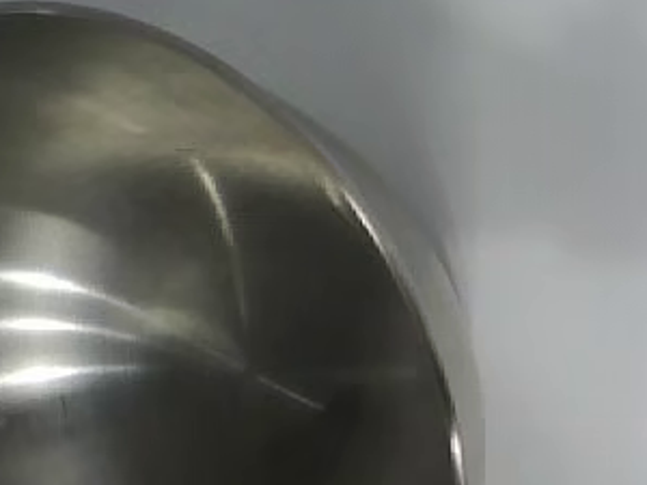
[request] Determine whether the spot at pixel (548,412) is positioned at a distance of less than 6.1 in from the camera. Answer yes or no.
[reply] no
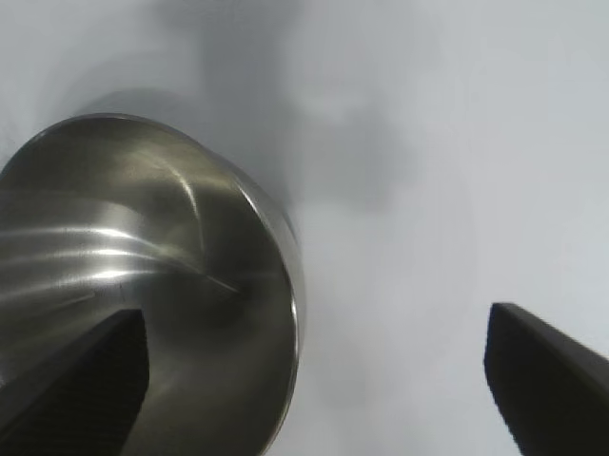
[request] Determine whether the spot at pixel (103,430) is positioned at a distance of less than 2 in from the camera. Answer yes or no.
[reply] no
